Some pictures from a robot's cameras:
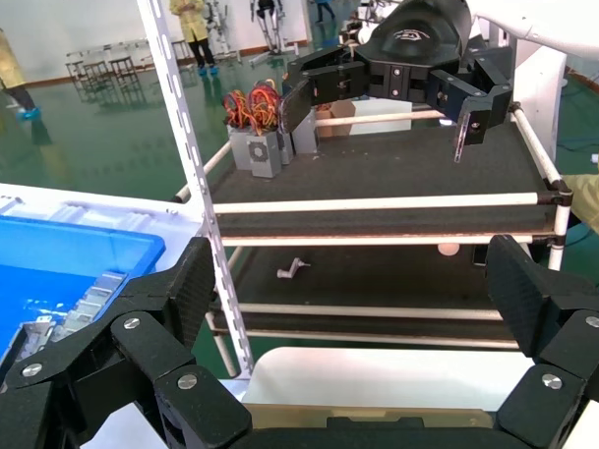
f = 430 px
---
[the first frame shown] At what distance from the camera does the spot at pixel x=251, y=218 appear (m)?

1.246 meters

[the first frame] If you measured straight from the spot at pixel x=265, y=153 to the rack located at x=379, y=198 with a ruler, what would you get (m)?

0.480 meters

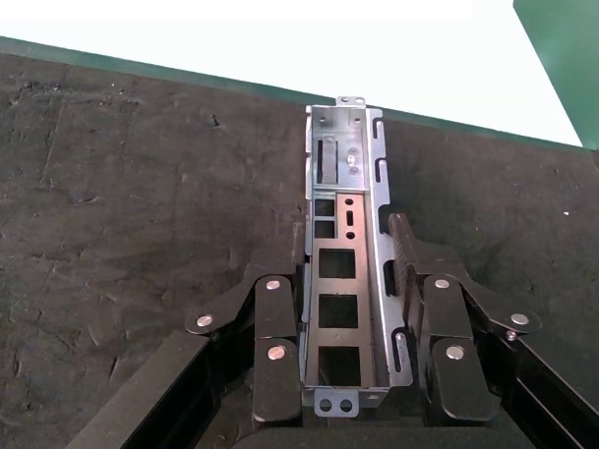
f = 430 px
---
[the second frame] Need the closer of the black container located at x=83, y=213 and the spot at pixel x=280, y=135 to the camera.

the black container located at x=83, y=213

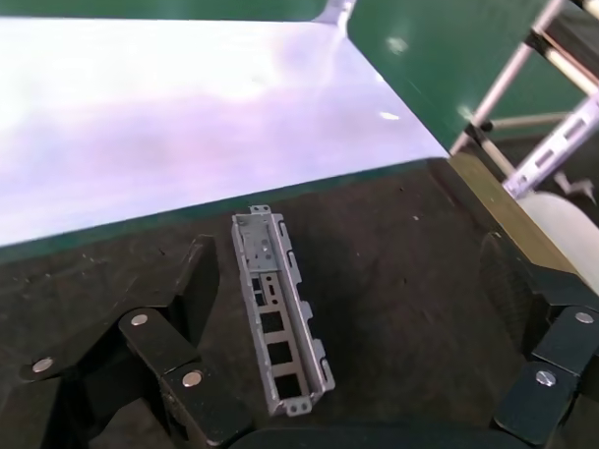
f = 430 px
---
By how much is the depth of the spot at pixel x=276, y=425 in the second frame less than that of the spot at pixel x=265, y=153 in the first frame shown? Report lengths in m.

1.430 meters

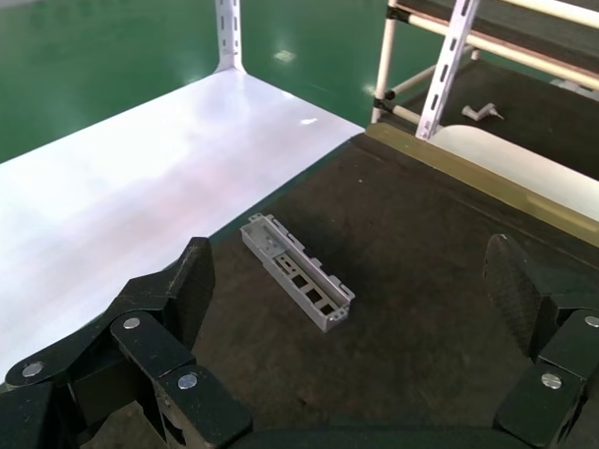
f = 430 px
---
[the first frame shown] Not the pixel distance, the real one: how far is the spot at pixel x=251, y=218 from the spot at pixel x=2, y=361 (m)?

0.846 meters

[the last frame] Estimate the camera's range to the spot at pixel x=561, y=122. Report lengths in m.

1.382 meters

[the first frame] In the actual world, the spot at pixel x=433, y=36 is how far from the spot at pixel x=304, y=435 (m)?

0.306 meters

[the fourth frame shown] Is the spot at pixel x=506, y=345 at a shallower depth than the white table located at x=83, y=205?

yes

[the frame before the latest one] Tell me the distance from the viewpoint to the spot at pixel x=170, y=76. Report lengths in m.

0.529 meters

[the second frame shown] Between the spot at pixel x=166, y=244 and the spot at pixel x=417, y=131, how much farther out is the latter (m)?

0.068 meters

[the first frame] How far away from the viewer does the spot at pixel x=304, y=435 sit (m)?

0.070 meters

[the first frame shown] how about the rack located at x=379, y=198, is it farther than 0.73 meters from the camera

yes

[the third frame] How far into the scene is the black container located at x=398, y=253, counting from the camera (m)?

0.331 meters

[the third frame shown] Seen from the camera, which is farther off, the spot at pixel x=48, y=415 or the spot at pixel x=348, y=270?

the spot at pixel x=348, y=270

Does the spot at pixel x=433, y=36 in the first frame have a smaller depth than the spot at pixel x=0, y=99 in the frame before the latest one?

yes

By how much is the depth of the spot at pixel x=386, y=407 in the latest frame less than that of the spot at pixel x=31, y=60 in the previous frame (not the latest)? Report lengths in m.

0.160 meters

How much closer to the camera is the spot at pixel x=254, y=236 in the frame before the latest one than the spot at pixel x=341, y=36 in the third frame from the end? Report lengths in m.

0.125 meters

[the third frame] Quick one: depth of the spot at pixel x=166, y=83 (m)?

0.521 meters

